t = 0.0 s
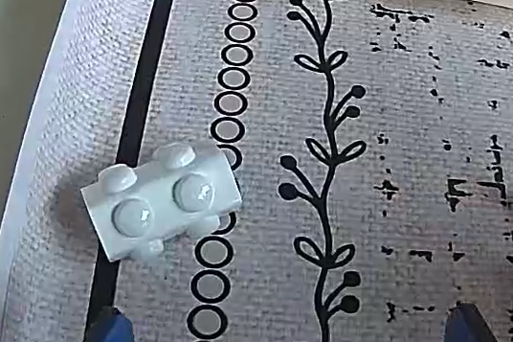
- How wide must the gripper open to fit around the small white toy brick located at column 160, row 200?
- 0.9 inches
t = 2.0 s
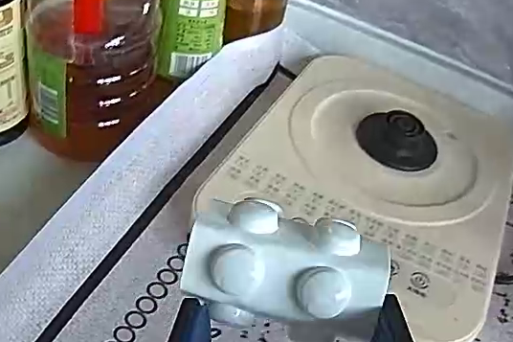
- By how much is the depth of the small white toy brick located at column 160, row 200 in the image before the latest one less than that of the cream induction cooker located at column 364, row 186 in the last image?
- 7.7 inches
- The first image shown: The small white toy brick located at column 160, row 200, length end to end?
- 1.6 inches
